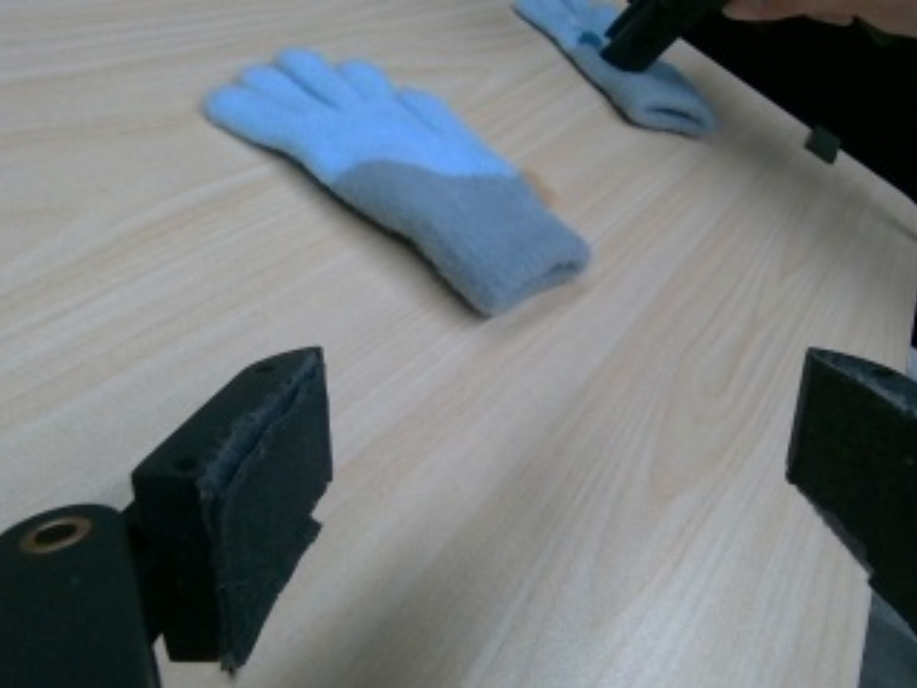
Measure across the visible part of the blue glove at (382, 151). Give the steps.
Actual size ≈ 13.3 cm
Edges: (262, 65), (564, 280)
Apparent size = √((564 - 262)² + (280 - 65)²) = 371 px
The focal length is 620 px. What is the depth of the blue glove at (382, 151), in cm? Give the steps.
Distance = focal length · actual size / apparent size = 620 · 13.3 / 371 = 22.2 cm
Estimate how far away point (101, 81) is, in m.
0.192
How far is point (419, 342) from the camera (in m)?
0.175
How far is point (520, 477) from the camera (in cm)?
15.9
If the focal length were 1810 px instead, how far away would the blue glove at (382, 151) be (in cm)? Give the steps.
Distance = focal length · actual size / apparent size = 1810 · 13.3 / 371 = 64.9 cm
